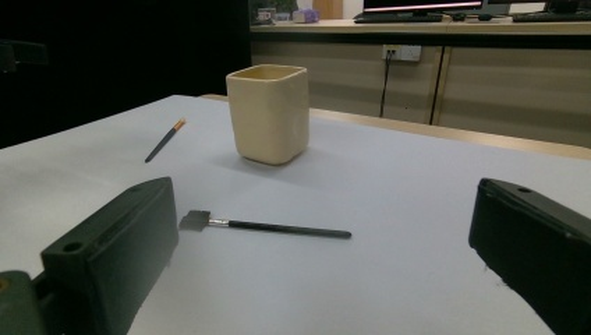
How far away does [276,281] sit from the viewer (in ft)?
0.760

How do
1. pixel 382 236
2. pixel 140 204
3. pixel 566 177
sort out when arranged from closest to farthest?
1. pixel 140 204
2. pixel 382 236
3. pixel 566 177

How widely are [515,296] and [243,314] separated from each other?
7.48 inches

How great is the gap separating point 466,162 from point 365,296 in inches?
9.93

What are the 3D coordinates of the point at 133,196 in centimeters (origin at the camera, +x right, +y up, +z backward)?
(-4.1, -0.7, -7.5)

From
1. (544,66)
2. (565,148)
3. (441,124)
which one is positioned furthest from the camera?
(441,124)

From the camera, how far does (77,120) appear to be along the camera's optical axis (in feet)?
3.350

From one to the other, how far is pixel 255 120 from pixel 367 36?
3.042ft

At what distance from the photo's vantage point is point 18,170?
412 mm

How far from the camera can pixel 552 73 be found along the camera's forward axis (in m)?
1.204

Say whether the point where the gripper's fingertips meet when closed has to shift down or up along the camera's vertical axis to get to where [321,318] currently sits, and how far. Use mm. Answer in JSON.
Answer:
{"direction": "down", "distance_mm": 96}

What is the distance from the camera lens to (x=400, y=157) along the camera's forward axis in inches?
15.73

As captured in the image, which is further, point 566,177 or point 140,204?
point 566,177

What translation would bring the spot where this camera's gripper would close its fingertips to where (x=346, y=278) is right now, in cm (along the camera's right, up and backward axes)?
(3.0, -7.9, -11.8)

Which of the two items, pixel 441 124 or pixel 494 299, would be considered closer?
pixel 494 299

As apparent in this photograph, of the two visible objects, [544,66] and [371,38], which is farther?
[544,66]

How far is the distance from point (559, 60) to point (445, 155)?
1.213 metres

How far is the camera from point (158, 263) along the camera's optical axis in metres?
0.079

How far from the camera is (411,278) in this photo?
0.228 m

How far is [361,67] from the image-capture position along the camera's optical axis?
1544 millimetres

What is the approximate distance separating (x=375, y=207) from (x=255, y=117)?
0.171m

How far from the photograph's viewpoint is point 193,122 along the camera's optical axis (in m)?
0.554

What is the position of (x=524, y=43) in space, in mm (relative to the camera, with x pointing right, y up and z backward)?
(702, 373, -917)

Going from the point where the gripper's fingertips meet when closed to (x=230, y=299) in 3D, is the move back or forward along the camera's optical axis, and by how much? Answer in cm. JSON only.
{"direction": "forward", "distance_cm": 10.7}

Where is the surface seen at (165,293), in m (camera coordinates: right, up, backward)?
(-0.097, -0.096, -0.226)

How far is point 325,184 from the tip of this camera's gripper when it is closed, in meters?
0.239

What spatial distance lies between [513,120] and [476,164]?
1.233 meters
